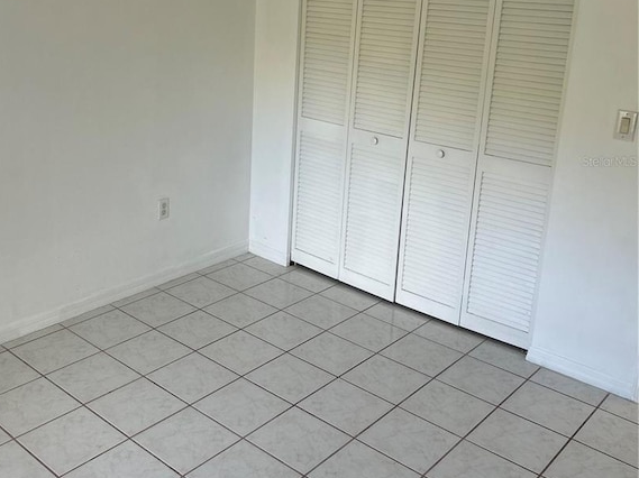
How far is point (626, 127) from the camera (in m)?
2.645
